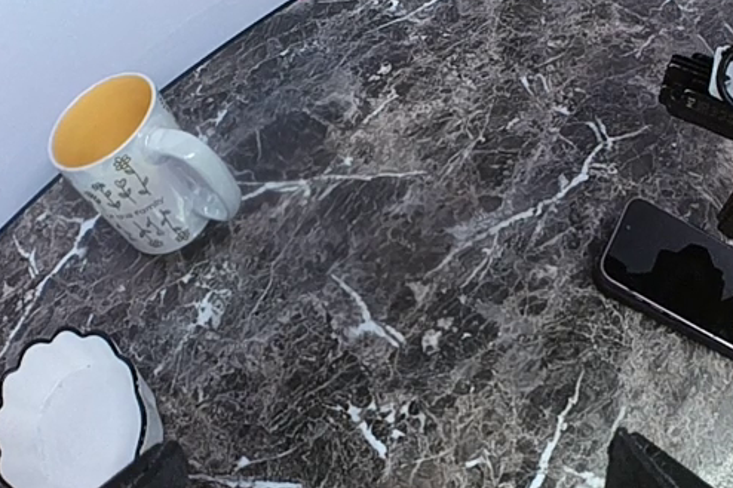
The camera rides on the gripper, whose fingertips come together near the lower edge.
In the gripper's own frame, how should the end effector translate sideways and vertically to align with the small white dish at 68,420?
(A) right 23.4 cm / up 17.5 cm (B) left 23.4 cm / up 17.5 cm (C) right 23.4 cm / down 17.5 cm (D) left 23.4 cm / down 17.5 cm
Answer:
D
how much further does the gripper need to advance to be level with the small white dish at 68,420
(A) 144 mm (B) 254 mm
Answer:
A
